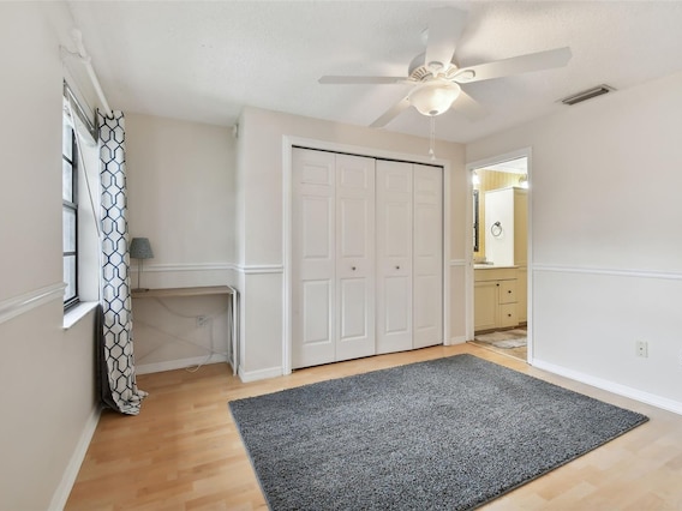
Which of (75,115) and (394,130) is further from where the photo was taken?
(394,130)

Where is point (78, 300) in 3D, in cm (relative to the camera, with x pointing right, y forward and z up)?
(-183, 250, -32)

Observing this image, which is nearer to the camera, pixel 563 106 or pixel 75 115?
pixel 75 115

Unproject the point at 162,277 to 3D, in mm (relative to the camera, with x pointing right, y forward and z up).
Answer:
(-1656, 3307, -208)

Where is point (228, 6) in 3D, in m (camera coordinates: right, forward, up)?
(-0.56, 1.76, 1.24)

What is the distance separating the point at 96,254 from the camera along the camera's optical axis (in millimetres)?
2563

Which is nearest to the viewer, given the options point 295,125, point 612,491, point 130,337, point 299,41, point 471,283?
point 612,491

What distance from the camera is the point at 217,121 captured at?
11.0 feet

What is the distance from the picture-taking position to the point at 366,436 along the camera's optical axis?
6.95 ft

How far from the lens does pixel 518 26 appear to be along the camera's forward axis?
1851 mm

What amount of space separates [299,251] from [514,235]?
10.7 ft

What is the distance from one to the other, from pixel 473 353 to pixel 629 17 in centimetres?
300

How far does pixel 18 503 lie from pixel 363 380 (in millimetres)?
2193

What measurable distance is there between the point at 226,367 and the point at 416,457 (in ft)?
6.96

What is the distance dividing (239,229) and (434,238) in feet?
6.97

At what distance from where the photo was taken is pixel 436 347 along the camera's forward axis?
397 centimetres

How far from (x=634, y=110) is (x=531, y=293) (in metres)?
1.68

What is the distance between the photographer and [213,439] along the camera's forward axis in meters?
2.14

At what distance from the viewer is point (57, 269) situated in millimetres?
1672

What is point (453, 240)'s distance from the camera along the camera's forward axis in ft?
13.2

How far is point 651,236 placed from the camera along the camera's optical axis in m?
2.49

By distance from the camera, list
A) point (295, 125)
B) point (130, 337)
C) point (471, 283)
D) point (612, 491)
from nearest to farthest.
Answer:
point (612, 491), point (130, 337), point (295, 125), point (471, 283)

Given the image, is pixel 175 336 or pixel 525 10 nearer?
pixel 525 10
